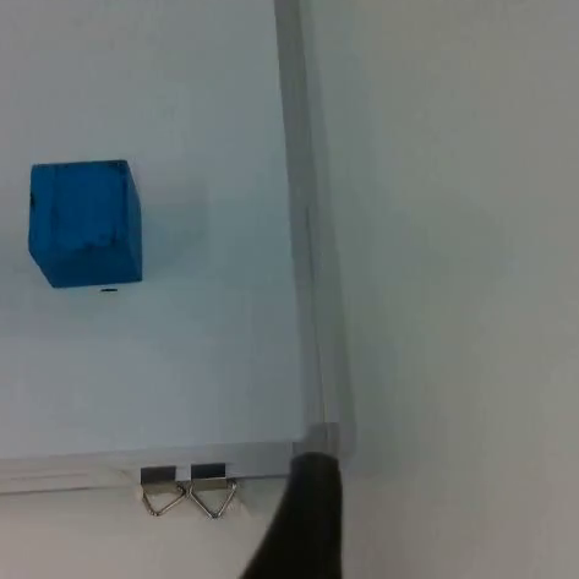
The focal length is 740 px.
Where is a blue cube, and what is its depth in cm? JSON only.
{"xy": [83, 224], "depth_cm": 36.3}
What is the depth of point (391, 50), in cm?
46.9
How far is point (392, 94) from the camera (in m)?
0.457
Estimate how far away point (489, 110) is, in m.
0.453
